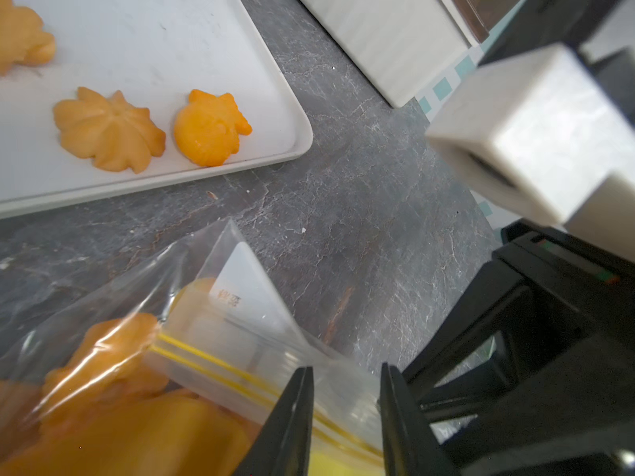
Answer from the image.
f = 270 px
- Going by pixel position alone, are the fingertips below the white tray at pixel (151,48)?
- yes
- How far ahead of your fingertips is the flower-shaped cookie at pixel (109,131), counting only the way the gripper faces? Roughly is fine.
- approximately 7 cm
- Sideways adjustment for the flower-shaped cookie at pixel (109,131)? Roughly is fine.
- left: 11 cm
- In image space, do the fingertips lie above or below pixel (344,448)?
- above
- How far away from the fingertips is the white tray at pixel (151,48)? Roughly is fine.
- approximately 22 cm
